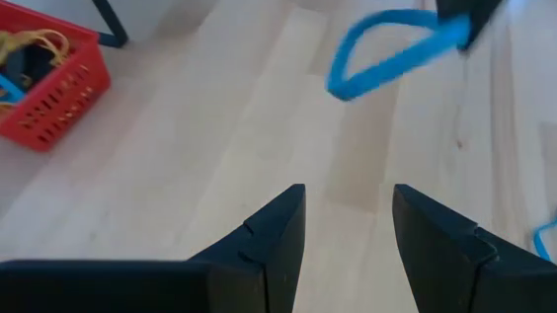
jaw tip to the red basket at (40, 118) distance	27.9 centimetres
